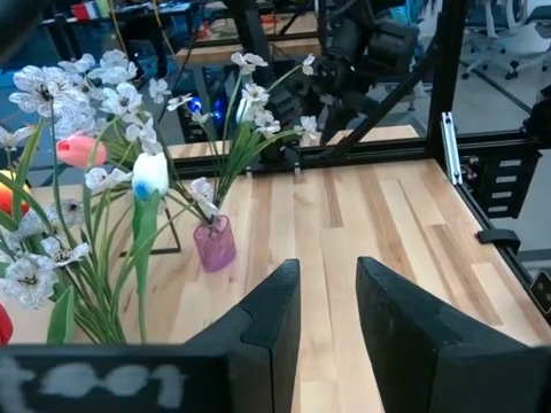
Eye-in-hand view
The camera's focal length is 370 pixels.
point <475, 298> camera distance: 498mm
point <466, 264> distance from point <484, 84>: 3656mm
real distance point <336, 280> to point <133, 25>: 4353mm
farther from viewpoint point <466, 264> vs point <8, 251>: Point <466, 264>
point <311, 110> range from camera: 638mm
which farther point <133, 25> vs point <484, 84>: Point <133, 25>
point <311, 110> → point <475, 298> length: 390mm
